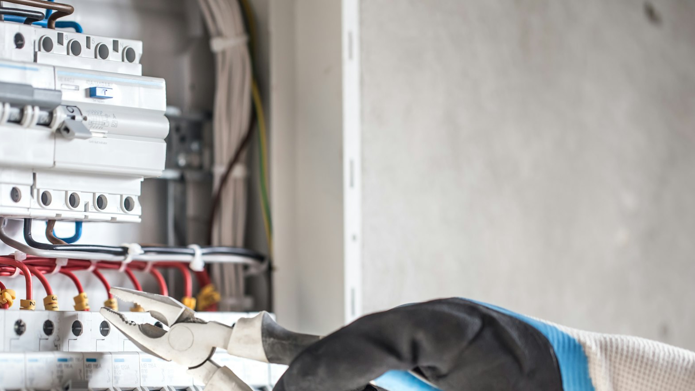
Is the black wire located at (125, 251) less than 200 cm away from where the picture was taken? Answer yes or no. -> Yes.
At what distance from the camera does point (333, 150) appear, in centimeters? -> Estimated at 76.1 cm.
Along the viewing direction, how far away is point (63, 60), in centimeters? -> 63.8 cm or so.
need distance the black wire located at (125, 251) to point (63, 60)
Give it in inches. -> That's roughly 5.1 in.
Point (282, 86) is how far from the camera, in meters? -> 0.802 m, roughly.
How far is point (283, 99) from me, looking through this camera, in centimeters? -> It's roughly 80.2 cm from the lens.
